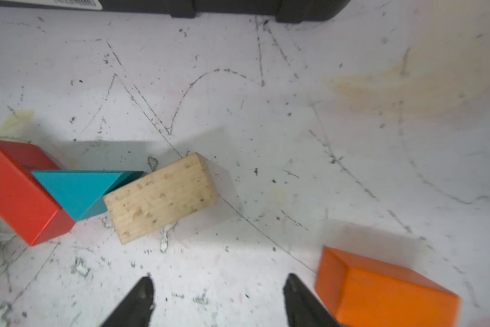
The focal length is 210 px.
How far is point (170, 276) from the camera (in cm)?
14.6
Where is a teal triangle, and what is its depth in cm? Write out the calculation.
Pixel: (79, 189)
Edges: (87, 171), (87, 218)
Span in the image = 218 - 171 = 47 px
Real span ~ 2.6 cm
Distance from the camera = focal length * real span / span in the image = 210 * 2.6 / 47 = 11.6 cm
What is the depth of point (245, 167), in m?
0.14
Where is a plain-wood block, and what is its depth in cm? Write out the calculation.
Pixel: (174, 191)
Edges: (112, 220), (210, 175)
Span in the image = sqrt((210 - 112)**2 + (220 - 175)**2) = 108 px
Real span ~ 6.1 cm
Distance from the camera = focal length * real span / span in the image = 210 * 6.1 / 108 = 11.9 cm
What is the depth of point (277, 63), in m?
0.14
